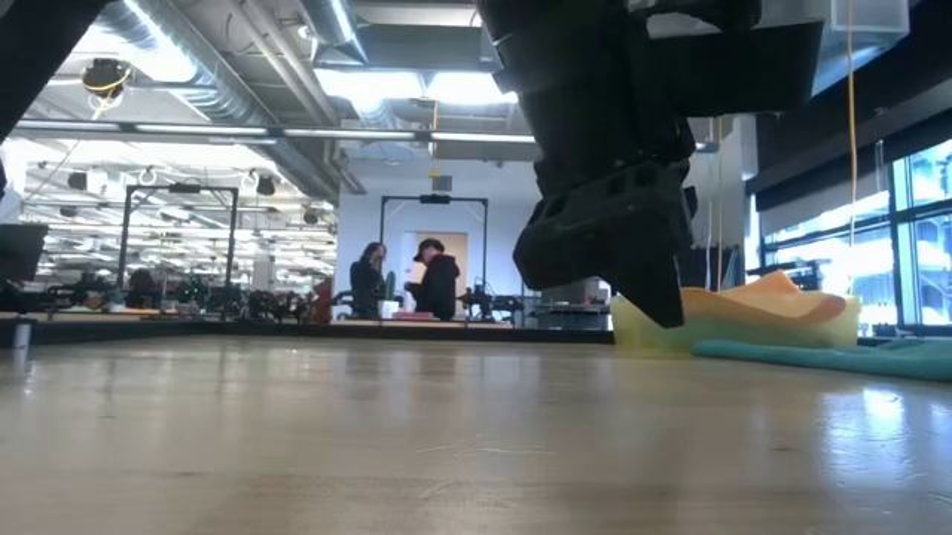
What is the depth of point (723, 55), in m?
0.175
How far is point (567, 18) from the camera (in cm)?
18.2
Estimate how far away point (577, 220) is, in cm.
14.7
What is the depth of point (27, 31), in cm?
32.3
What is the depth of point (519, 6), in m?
0.185
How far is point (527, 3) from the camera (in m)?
0.184
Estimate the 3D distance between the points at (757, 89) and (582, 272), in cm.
9.8
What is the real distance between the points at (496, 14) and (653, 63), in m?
0.065
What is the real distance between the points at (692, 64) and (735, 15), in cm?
6.6
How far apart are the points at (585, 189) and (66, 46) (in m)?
0.398
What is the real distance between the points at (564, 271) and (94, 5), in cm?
38.5
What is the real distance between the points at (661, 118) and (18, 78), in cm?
42.8
